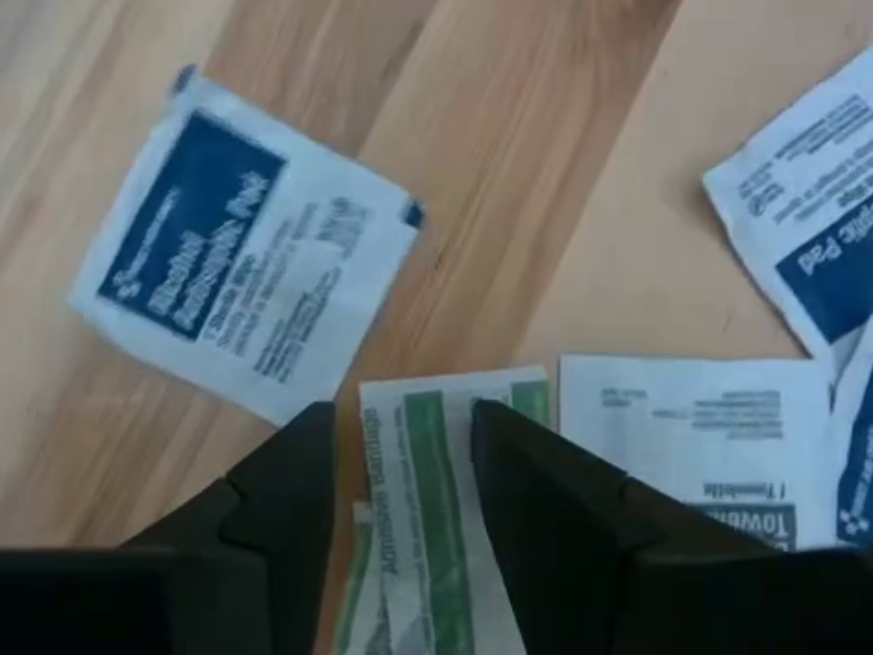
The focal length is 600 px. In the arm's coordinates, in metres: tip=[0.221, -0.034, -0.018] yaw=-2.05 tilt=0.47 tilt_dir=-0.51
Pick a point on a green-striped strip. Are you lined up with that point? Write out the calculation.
Green-striped strip: at (433, 474)
Spot straight below the gripper: (408, 432)
Gap right in the picture ≈ 0.005 m
Gap up in the picture ≈ -0.008 m
Picture right, in the arm's axes = (cos(yaw), sin(yaw)) = (cos(-2.05), sin(-2.05)) = (-0.461, -0.887)
Picture up, in the arm's axes = (-sin(yaw), cos(yaw)) = (0.887, -0.461)
Move = gap right * picture right + gap up * picture up = 0.005 * (-0.461, -0.887) + (-0.008) * (0.887, -0.461) = (-0.009, -0.001) m
New position = tip + move = (0.221, -0.034) + (-0.009, -0.001) = (0.212, -0.035) m
Length of the move = sqrt((-0.009)^2 + (-0.001)^2) = 0.009 m
Lined up (within 0.02 m)? 0.009 < 0.02, so yes
